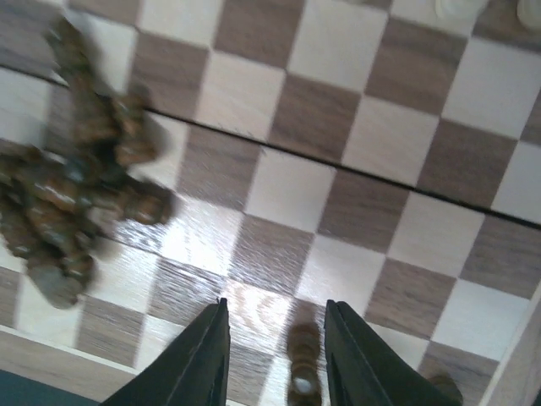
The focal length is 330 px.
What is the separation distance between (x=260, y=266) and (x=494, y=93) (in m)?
0.112

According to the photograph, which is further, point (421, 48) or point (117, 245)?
point (117, 245)

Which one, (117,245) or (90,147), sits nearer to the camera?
(90,147)

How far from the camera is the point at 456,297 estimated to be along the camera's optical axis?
136mm

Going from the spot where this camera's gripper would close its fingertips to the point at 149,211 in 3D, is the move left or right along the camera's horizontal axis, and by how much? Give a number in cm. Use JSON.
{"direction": "left", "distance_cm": 4.9}

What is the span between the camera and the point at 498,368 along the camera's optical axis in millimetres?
140

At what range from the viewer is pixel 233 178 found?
5.32 inches

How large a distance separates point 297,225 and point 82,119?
91mm

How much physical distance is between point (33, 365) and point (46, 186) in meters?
0.101

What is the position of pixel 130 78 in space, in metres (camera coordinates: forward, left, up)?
(0.132, 0.055, 0.050)

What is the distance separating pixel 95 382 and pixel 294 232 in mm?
124

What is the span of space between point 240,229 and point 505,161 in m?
0.106

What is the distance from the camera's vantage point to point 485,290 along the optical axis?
13.4cm

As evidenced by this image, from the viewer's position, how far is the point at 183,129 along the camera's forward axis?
134mm

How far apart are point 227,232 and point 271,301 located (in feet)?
0.118

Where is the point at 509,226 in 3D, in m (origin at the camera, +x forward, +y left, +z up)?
(0.129, -0.096, -0.009)

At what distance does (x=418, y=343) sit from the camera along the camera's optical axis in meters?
0.141

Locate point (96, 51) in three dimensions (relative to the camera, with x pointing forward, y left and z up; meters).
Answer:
(0.131, 0.068, 0.061)

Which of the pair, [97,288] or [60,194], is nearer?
[60,194]

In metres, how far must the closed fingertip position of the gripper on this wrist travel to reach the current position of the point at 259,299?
0.049

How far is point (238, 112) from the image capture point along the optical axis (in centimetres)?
13.1

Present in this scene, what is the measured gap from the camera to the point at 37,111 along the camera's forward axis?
5.42 inches

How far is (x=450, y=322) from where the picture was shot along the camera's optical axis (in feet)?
0.453

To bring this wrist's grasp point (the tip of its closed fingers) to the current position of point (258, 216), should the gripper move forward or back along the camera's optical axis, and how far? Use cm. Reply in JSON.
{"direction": "forward", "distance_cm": 4.2}

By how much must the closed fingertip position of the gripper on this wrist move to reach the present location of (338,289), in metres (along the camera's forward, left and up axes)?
(0.044, -0.027, -0.003)
